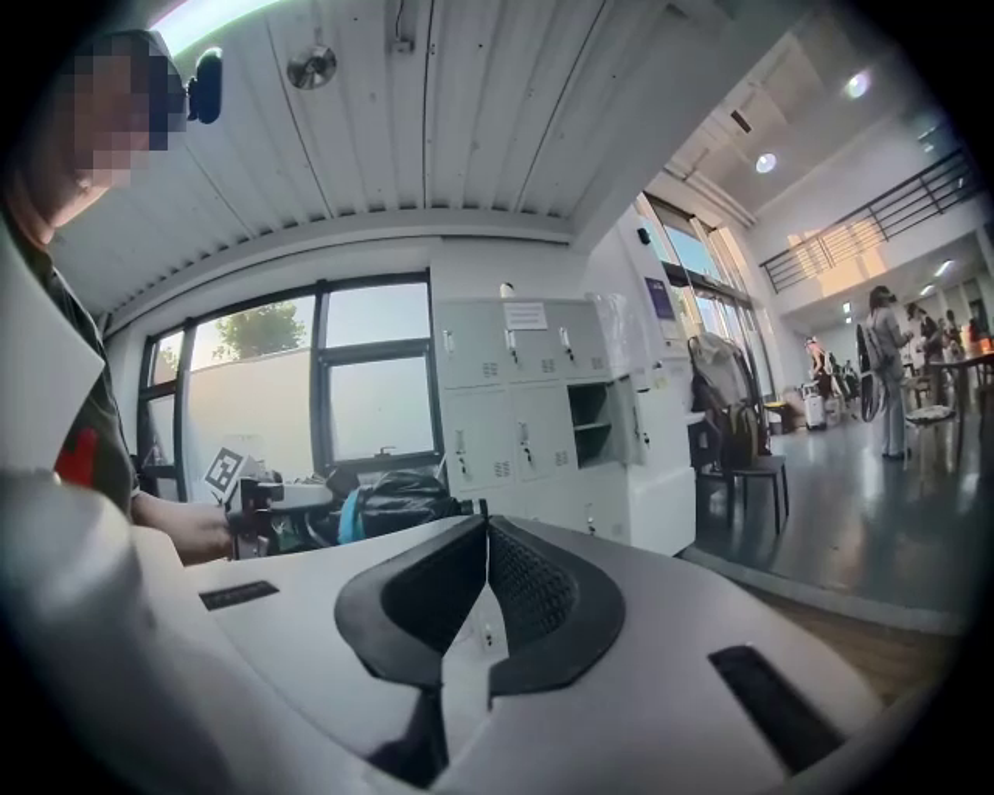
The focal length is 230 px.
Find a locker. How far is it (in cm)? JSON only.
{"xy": [474, 418], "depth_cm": 102.0}
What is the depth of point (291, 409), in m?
1.46
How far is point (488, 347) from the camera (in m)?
1.08
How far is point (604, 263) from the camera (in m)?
1.92
